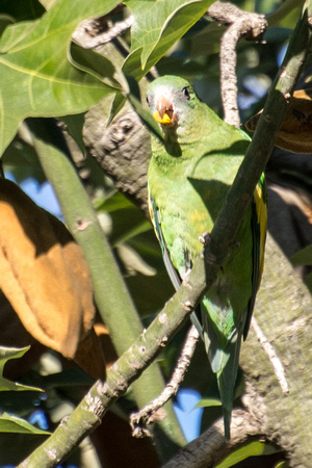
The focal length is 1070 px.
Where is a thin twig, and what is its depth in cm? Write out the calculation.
Location: (169, 389)
Edges: (135, 436), (199, 334)
Span in the image = sqrt((199 - 135)**2 + (436 - 334)**2) = 120 px
Physical span ~ 6.2 cm
Distance = focal length * physical span / span in the image = 1070 * 6.2 / 120 = 55.3 cm
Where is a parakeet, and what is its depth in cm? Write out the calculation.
Location: (197, 210)
Edges: (175, 76), (228, 438)
Span in the image = sqrt((228 - 175)**2 + (438 - 76)**2) = 366 px
Physical span ~ 23.4 cm
Distance = focal length * physical span / span in the image = 1070 * 23.4 / 366 = 68.4 cm
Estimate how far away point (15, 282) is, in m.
0.566
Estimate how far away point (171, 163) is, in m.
0.681
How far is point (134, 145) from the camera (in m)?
0.638
